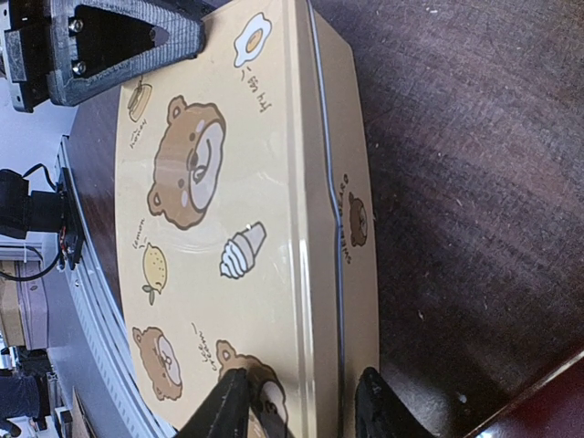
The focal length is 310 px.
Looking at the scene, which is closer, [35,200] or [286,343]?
[286,343]

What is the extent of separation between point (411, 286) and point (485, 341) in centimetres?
3.7

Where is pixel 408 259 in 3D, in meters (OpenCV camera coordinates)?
(0.044, 0.017, 0.115)

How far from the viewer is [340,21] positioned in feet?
0.454

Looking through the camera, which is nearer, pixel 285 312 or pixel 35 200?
pixel 285 312

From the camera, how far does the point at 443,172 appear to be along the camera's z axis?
0.357 feet

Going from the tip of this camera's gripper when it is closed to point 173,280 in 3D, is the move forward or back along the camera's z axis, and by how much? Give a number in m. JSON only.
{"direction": "forward", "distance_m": 0.021}

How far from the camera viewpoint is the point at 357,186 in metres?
0.112

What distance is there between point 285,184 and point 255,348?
0.164ft

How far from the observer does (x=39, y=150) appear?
0.471 meters

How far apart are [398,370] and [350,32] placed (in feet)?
0.521

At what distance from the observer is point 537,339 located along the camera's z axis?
3.24 inches

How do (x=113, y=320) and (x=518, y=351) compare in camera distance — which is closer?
(x=518, y=351)

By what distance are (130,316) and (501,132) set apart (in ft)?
0.605

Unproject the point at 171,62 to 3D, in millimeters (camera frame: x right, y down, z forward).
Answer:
(-55, -68, 117)

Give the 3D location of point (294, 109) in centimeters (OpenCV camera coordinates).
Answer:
(-0.1, -3.1, 8.6)

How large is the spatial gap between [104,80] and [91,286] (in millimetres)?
298

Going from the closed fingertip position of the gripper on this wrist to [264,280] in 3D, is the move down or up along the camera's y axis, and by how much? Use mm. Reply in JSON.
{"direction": "up", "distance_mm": 36}

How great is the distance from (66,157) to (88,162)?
0.180m

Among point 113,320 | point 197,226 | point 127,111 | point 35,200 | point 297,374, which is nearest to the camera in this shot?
point 297,374

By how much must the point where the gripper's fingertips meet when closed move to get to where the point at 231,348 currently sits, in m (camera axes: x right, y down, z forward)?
(-0.023, -0.011, 0.002)

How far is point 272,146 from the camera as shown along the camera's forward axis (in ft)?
0.293

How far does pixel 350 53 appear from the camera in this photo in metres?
0.126

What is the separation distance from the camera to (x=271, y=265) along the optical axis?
0.086 m

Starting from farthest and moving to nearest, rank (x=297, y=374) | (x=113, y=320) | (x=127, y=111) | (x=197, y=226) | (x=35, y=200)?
(x=35, y=200) > (x=113, y=320) > (x=127, y=111) > (x=197, y=226) > (x=297, y=374)

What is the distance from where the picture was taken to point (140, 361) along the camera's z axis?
13.1 centimetres

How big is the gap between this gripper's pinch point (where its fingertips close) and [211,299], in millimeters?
41
